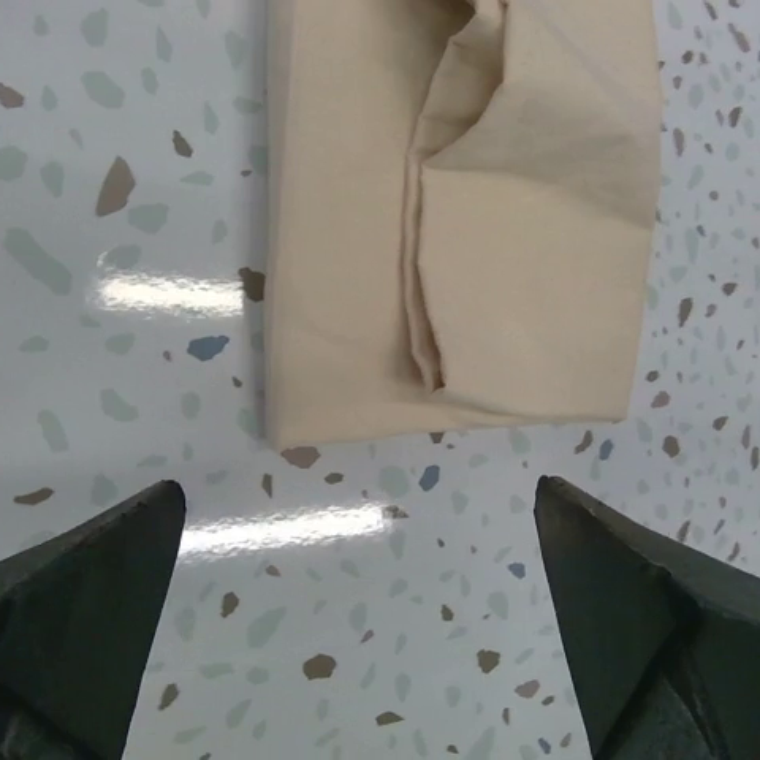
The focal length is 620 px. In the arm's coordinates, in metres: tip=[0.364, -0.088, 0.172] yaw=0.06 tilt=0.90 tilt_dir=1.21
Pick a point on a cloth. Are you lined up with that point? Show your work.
Cloth: at (466, 154)
Spot straight below the gripper: (216, 423)
Error right in the image ≈ 0.112 m
Error up in the image ≈ 0.131 m
Image right, in the arm's axes = (cos(yaw), sin(yaw)) = (cos(0.06), sin(0.06)) = (0.998, 0.060)
Image up, in the arm's axes = (-sin(yaw), cos(yaw)) = (-0.060, 0.998)
Move = error right × image right + error up × image up = 0.112 × (0.998, 0.060) + 0.131 × (-0.060, 0.998) = (0.104, 0.137) m
Goal = tip + move = (0.364, -0.088) + (0.104, 0.137) = (0.468, 0.049) m
Distance to move = √(0.104² + 0.137²) = 0.172 m
Lined up (within 0.02 m)? 0.172 ≥ 0.02, so no
